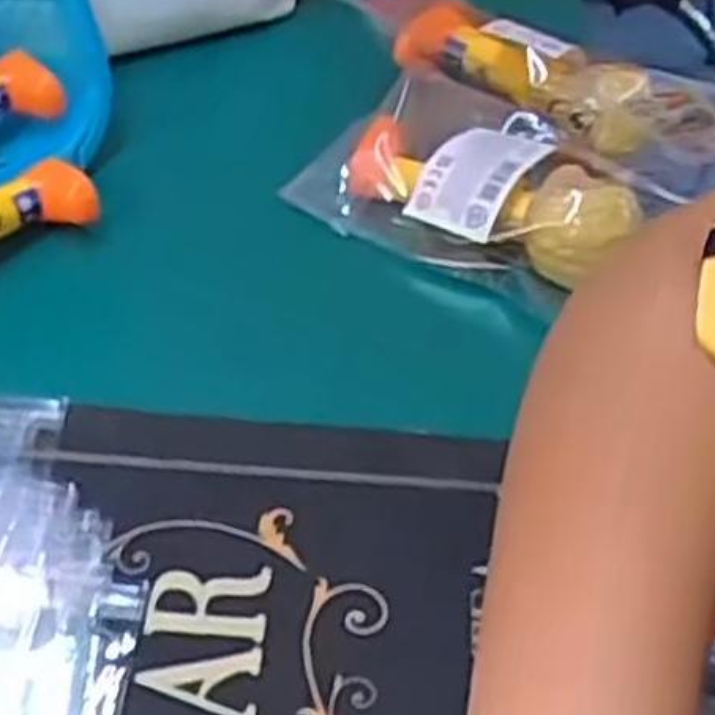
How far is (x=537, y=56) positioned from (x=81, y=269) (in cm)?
22.1

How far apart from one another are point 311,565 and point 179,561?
4.4cm

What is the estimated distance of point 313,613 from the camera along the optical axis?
1.179 ft

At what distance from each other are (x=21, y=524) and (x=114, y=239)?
166mm

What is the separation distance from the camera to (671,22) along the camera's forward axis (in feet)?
4.881

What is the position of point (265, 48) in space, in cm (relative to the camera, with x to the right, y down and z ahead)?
(-4.8, -15.9, 57.8)

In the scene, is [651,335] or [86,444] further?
[86,444]

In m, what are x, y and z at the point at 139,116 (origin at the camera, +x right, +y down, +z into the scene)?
(-0.104, -0.115, 0.533)

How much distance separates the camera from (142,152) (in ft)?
1.722

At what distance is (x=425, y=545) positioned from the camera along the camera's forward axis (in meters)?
0.378

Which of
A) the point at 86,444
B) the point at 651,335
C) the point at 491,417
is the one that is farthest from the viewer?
the point at 491,417

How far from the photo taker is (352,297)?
48.0 cm

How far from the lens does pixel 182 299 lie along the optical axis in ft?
1.651

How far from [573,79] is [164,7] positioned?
0.748 ft

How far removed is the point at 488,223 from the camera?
45.8 cm

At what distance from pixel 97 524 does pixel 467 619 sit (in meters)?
0.127

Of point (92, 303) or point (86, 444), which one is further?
point (92, 303)

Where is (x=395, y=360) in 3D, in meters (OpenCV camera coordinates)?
(0.016, 0.001, 0.479)

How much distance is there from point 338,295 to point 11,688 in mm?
218

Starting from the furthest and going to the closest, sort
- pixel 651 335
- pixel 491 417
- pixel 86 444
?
pixel 491 417 > pixel 86 444 > pixel 651 335

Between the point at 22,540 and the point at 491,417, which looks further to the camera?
the point at 491,417

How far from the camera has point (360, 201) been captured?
490 mm

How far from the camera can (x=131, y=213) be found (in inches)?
19.91
